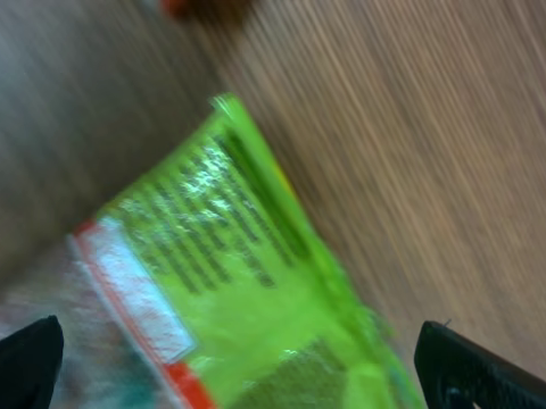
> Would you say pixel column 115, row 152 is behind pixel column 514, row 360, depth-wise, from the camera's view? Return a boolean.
false
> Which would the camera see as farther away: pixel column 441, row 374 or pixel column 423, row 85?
pixel column 423, row 85
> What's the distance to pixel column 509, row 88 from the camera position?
14.7 centimetres
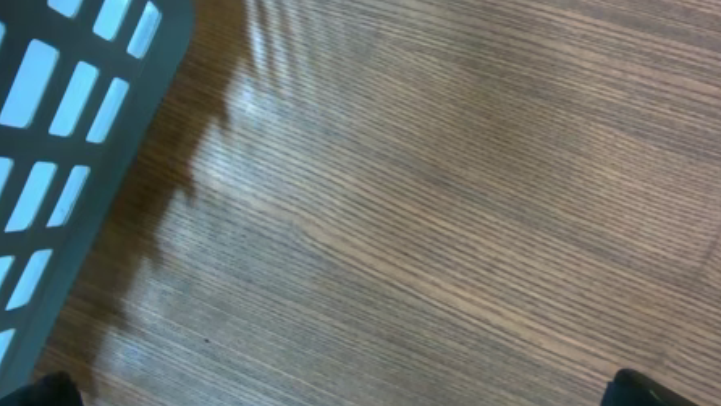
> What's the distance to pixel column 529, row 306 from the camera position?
22.5 centimetres
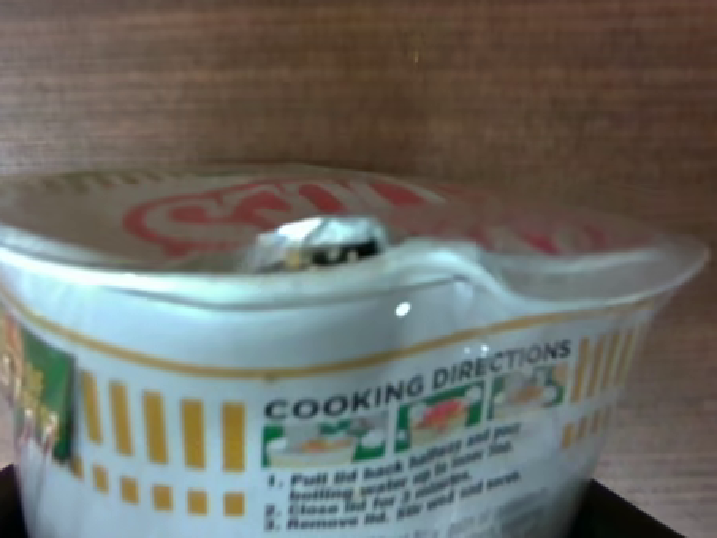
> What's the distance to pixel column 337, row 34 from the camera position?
12.0 centimetres
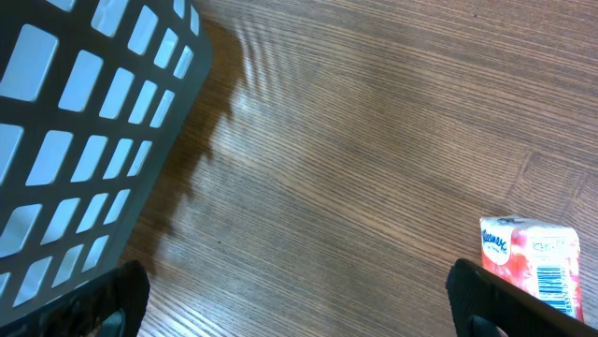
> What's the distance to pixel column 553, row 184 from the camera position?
20.8 centimetres
